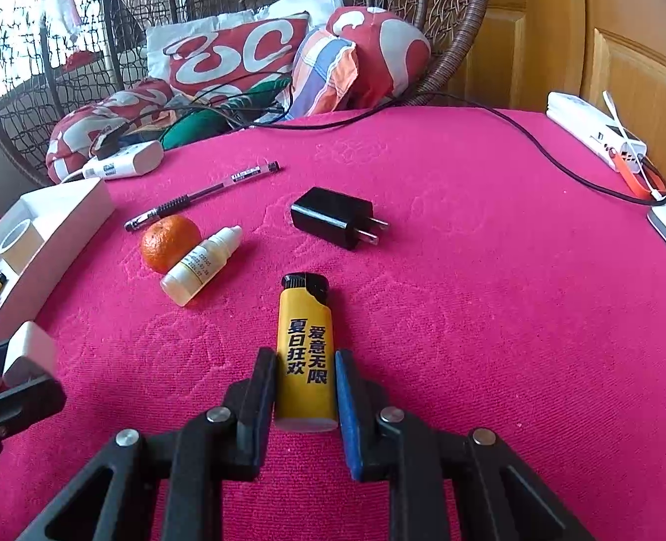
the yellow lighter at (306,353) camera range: 117 mm.
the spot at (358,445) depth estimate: 71 mm.
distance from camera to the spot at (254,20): 636 mm.
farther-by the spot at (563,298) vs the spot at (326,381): 28 mm.
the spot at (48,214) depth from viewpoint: 284 mm.
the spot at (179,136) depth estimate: 401 mm.
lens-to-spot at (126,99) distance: 460 mm.
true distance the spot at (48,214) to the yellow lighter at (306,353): 431 mm.
